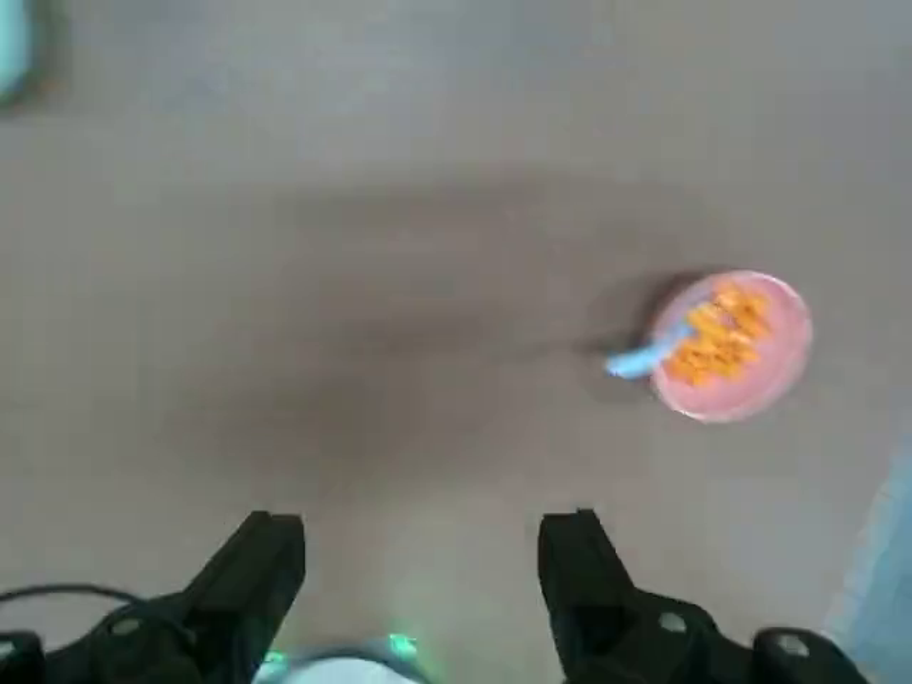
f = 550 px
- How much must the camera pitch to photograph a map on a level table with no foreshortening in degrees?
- 25 deg.
